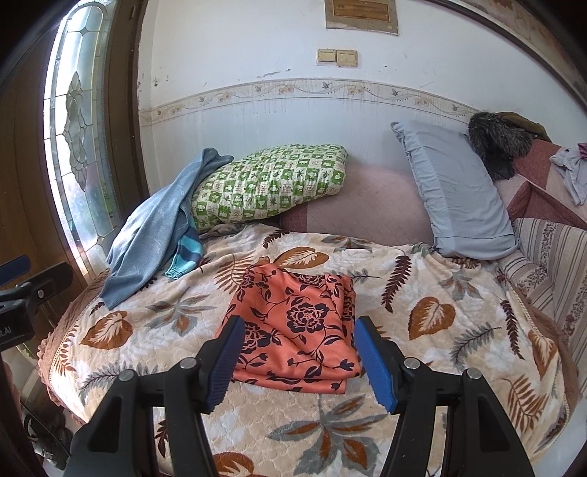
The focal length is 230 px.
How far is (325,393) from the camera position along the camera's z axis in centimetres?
30.2

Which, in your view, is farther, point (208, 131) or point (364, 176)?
point (208, 131)

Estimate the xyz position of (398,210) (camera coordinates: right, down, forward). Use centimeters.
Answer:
(33.9, -16.4, 69.4)

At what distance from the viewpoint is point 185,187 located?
0.634m

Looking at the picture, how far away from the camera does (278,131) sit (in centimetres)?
89.4

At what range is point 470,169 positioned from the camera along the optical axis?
0.612m

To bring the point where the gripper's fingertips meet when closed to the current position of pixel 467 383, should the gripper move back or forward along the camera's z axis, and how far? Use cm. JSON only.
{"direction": "back", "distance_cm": 7.1}

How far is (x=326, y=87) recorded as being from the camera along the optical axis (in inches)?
29.69

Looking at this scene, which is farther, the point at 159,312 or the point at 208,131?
the point at 208,131

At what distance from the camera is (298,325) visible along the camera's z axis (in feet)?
1.259

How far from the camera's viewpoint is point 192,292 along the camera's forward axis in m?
0.500

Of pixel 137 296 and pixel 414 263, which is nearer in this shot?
pixel 137 296

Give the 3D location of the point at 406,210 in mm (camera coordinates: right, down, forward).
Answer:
(366, -164, 688)

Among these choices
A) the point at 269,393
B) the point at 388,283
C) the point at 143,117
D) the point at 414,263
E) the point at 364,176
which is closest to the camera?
the point at 269,393

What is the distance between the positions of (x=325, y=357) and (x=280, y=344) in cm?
7.2

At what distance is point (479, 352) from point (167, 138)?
5.069ft

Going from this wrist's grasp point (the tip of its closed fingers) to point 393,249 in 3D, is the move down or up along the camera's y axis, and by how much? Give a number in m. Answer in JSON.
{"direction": "up", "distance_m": 0.064}

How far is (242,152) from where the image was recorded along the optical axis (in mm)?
973

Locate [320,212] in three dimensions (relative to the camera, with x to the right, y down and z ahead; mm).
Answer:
(75, -150, 731)

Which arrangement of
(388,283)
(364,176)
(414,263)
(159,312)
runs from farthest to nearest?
(364,176) > (414,263) > (388,283) > (159,312)

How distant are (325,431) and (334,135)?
100.0 cm

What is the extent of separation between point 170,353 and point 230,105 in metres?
1.032

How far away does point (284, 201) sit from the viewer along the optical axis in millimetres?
675

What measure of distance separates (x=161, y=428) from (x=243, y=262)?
1.529 ft

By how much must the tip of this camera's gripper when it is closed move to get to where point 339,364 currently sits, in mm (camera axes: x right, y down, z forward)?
(60, 120, 174)

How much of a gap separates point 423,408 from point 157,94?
1486 millimetres

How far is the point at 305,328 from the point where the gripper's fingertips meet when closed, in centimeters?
26.2
